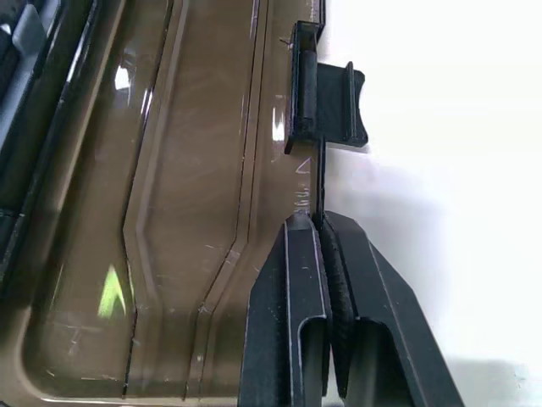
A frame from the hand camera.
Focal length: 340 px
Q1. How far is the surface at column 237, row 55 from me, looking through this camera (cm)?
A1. 12.9 cm.

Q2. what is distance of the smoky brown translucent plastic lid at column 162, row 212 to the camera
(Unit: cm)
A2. 10.3 cm.

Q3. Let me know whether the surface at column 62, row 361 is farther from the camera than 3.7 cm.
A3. Yes.

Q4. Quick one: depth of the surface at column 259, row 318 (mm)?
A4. 61 mm.

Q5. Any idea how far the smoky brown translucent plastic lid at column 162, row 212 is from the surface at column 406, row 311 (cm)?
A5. 7.4 cm.

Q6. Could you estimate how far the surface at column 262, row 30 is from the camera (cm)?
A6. 13.5 cm.

